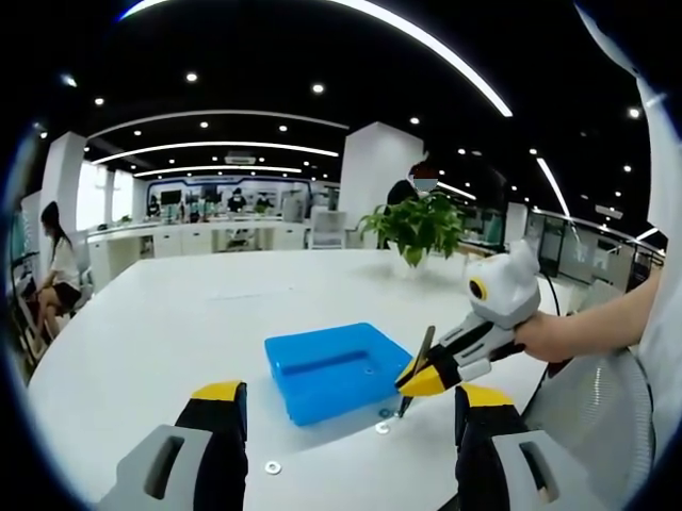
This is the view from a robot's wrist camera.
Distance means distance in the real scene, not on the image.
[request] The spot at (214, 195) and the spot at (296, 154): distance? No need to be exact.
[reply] ~217 centimeters
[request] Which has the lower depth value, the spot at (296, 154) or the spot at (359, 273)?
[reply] the spot at (359, 273)
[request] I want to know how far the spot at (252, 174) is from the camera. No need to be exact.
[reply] ~448 centimeters
